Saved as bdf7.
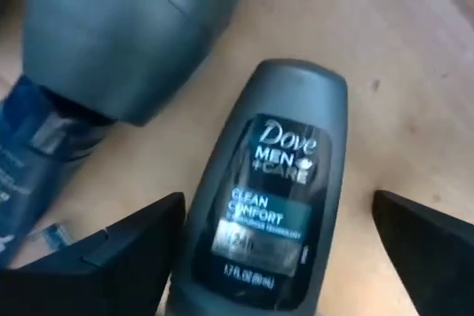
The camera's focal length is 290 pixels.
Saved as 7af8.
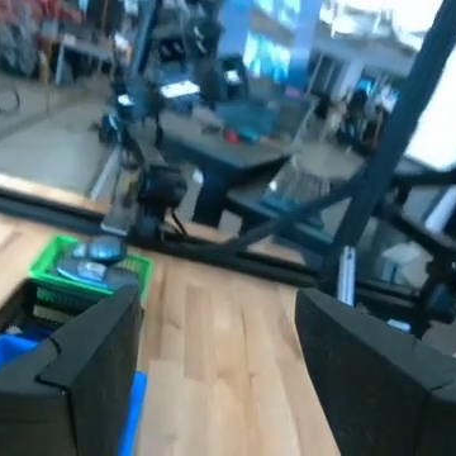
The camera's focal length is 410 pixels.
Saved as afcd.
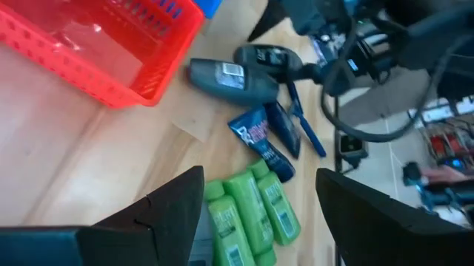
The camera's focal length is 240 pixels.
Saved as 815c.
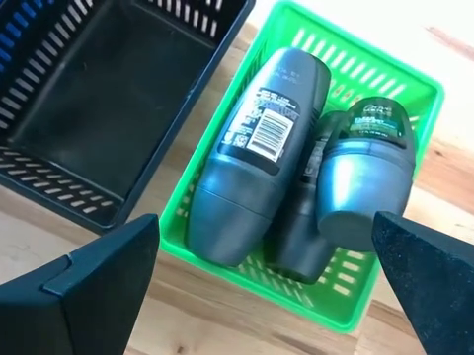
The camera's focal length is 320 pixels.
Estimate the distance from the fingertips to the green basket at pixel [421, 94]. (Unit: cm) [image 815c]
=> 14.8 cm
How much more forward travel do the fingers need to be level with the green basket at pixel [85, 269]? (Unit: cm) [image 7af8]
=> 37.3 cm
